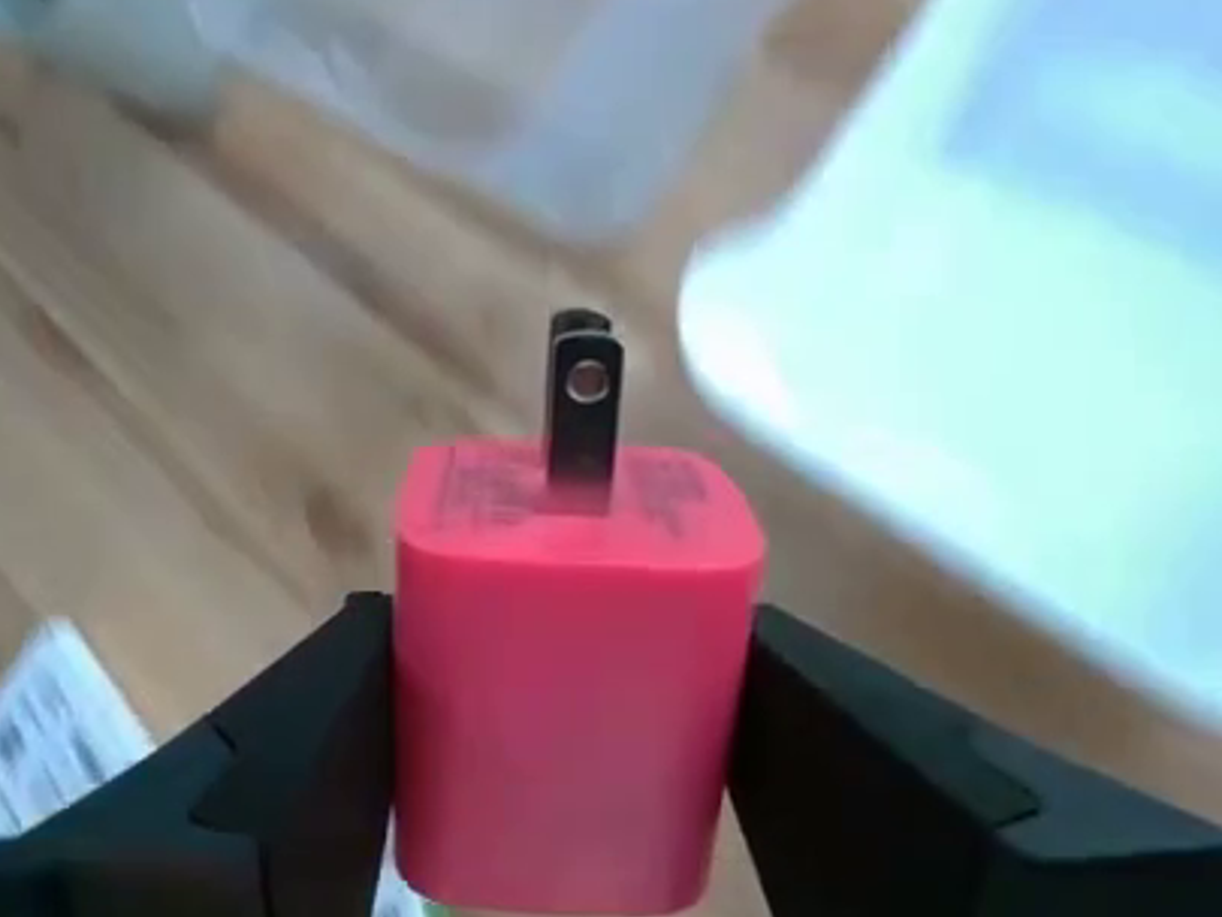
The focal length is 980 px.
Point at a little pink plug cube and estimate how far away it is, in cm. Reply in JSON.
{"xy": [565, 665], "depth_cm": 8.2}
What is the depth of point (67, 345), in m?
0.409
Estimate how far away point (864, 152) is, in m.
0.222
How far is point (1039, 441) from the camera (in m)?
0.236
